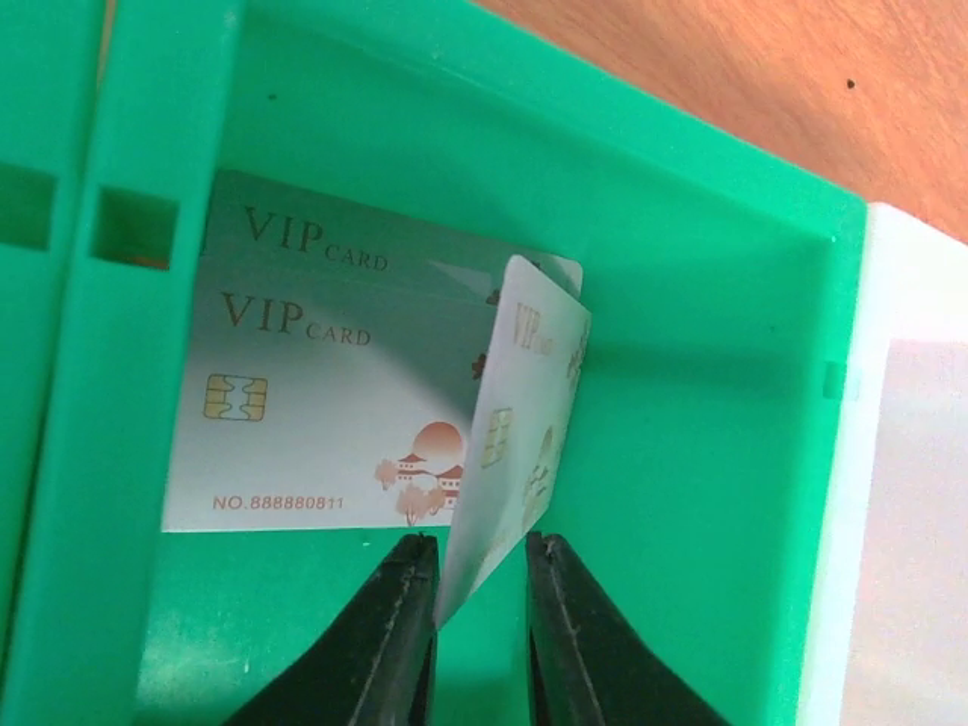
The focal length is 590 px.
| the card near (266, 223) relative to gripper (cm; positive means right and up and forward) | -4.4, +4.5, +4.7 |
